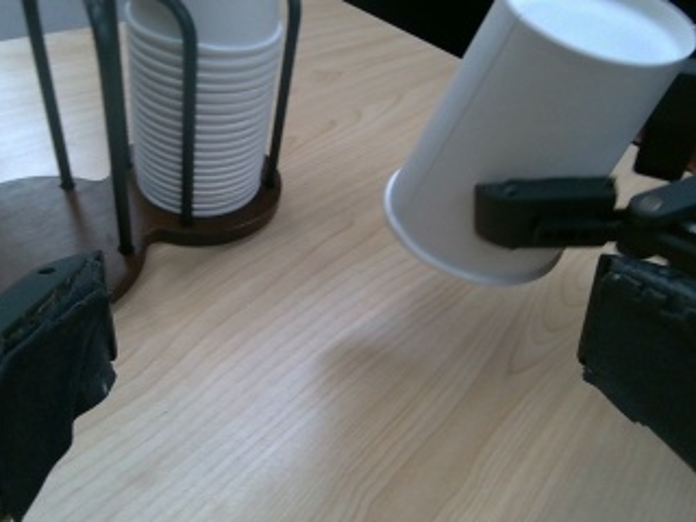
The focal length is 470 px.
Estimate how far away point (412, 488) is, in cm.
19.7
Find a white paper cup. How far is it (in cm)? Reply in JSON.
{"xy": [570, 64], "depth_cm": 12.8}
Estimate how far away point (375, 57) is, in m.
0.51
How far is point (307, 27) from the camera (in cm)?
54.8
